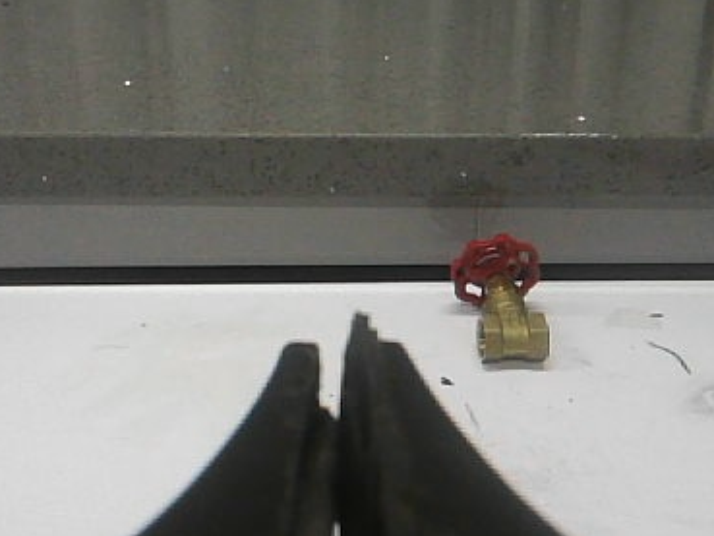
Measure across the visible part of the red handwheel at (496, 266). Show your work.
Actual span ≈ 4.9 cm
Opposite edges: (452, 278), (536, 257)
Span in the image = √((536 − 452)² + (278 − 257)²) = 87 px
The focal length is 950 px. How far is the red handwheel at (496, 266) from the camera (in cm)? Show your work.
Distance from the camera = focal length × actual span / span in the image = 950 × 4.9 / 87 = 53.5 cm
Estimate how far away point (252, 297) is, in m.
0.56
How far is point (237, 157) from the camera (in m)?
0.55
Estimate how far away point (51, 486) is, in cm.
40.1
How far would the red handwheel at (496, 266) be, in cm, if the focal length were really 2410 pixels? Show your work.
Distance from the camera = focal length × actual span / span in the image = 2410 × 4.9 / 87 = 135.7 cm
